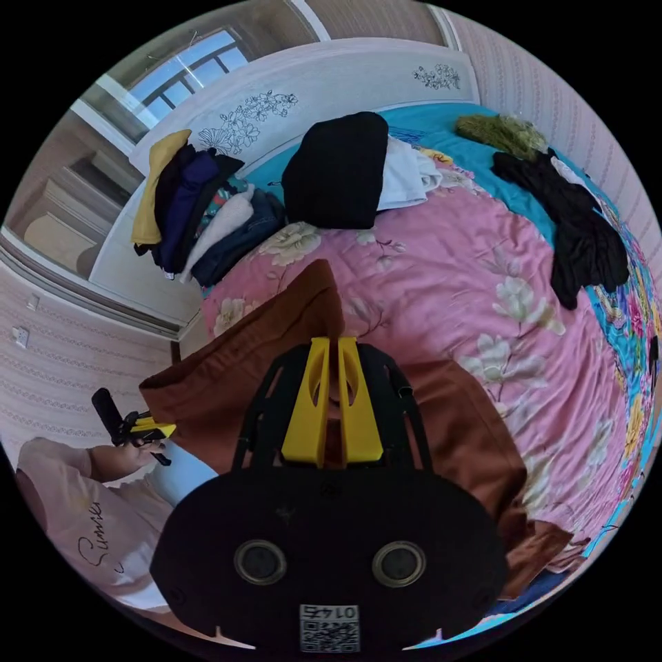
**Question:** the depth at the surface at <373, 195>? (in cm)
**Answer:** 26.5 centimeters

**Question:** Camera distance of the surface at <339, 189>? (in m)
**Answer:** 0.263 meters

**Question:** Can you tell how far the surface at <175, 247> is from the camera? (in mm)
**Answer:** 348 millimeters

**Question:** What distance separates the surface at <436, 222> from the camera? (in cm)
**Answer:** 30.6 centimeters

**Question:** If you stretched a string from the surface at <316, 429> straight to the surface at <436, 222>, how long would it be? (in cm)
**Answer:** 41.3 centimeters

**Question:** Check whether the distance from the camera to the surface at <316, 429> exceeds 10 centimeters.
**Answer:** No

